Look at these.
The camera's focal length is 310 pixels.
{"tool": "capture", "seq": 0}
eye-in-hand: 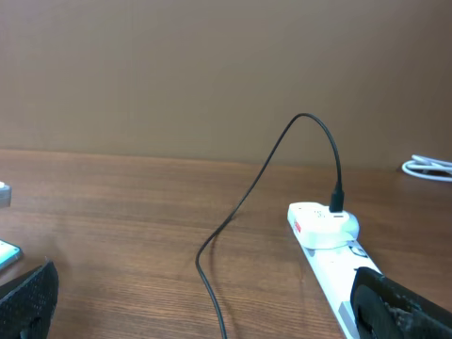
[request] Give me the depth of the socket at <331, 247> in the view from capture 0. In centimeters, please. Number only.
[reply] 35.9
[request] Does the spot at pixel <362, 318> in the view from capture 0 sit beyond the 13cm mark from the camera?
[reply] No
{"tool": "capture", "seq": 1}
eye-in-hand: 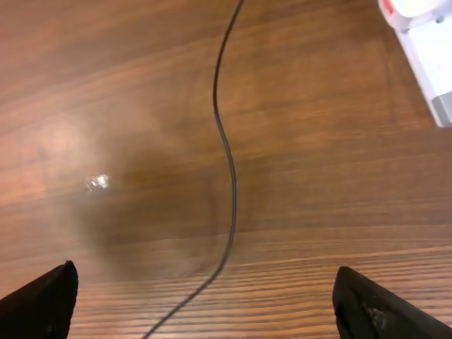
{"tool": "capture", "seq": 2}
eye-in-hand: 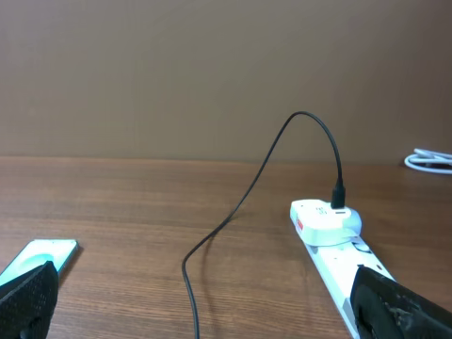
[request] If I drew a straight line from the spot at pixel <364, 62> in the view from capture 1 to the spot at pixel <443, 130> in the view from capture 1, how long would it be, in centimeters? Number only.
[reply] 10.3
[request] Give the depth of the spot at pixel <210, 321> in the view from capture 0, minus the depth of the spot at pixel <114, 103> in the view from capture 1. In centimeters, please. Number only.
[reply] -10.0
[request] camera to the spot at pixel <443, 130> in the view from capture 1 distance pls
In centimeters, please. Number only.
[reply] 31.7
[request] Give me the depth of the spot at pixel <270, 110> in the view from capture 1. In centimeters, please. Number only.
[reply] 35.3
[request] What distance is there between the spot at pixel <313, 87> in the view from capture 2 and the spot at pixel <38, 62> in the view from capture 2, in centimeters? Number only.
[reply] 54.2
